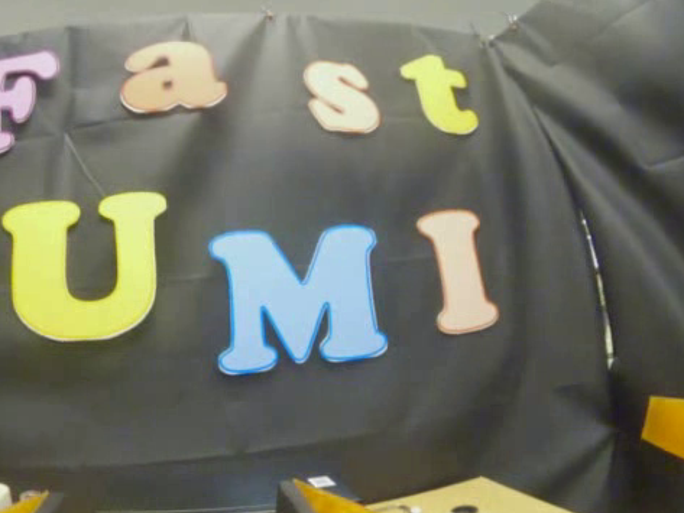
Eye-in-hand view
Camera distance of the spot at (x=339, y=67)?
(a) 140 millimeters (b) 1172 millimeters (c) 577 millimeters (d) 284 millimeters
=> b
closer to camera: the spot at (x=55, y=396) or the spot at (x=336, y=175)?
(a) the spot at (x=55, y=396) (b) the spot at (x=336, y=175)
=> a
In this picture, how far from the camera is the spot at (x=97, y=427)?
(a) 294 millimeters (b) 735 millimeters (c) 186 millimeters (d) 465 millimeters
=> b
